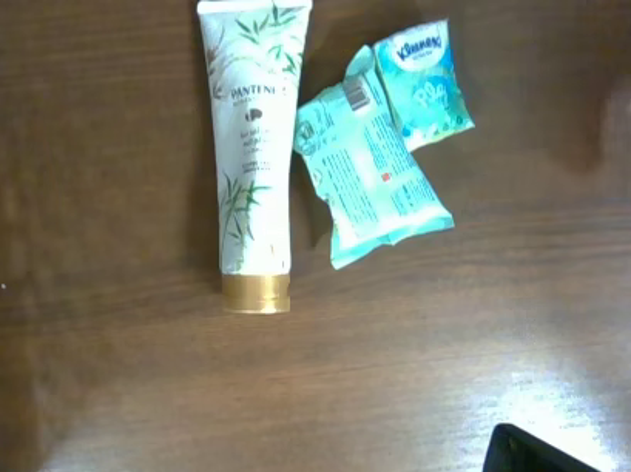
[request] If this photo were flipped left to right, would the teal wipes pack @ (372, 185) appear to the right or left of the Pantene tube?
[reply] left
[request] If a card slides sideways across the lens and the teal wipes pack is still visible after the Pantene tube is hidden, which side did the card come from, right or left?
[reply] left
